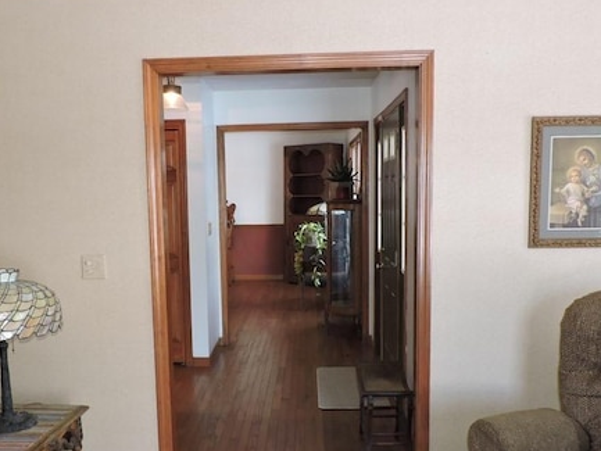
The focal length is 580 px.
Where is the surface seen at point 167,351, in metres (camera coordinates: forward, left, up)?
(2.72, 0.64, -0.60)

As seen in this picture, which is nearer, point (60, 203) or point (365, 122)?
point (60, 203)

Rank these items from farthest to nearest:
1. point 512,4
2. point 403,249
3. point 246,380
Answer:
point 246,380
point 403,249
point 512,4

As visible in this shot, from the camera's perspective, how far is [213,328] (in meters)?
5.24

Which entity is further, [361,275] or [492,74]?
[361,275]

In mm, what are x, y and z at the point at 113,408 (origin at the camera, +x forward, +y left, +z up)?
(2701, 900, -880)

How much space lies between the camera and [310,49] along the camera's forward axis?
2588 millimetres

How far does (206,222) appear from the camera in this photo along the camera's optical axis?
4949 millimetres

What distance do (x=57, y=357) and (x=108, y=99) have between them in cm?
124

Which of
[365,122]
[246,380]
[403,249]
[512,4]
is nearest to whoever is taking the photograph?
[512,4]

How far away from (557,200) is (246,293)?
609 centimetres

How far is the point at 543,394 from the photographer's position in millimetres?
2680

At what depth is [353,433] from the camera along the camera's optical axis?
3.53 m

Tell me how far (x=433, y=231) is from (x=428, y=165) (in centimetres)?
29

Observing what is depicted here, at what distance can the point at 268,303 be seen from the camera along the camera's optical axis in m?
7.59

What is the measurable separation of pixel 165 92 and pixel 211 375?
7.42 feet

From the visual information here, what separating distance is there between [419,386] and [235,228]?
22.6 feet

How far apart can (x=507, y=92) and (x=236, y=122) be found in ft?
11.2

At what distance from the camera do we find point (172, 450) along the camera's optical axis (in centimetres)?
273

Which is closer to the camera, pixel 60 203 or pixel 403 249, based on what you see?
pixel 60 203

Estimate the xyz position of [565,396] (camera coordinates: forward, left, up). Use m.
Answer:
(2.23, -1.01, -0.65)

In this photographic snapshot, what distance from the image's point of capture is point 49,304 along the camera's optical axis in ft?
7.07

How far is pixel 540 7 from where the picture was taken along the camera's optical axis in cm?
257
